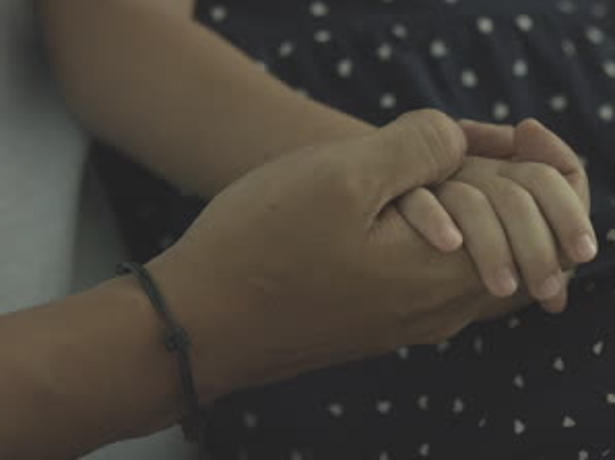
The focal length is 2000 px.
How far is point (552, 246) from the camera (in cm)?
71.3
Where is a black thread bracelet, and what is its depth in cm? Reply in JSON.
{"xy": [176, 347], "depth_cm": 71.1}
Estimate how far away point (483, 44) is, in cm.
90.7
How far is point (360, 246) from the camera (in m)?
0.706
